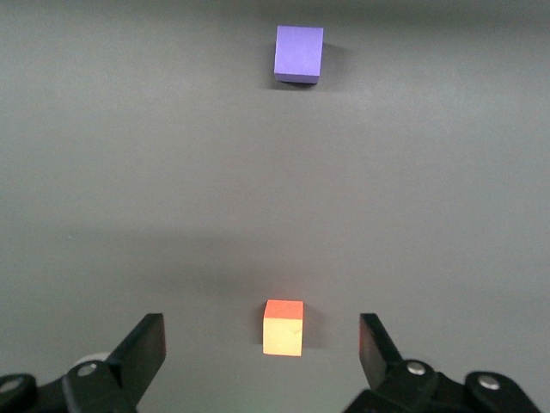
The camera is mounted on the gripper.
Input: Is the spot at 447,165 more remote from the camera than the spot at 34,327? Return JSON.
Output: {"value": false}
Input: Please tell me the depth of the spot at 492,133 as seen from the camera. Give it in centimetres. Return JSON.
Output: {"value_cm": 49.1}
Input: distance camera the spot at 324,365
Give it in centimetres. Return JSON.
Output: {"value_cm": 57.9}
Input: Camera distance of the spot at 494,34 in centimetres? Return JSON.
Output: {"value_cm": 46.8}
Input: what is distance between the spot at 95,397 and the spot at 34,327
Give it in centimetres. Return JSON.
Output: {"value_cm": 67.0}
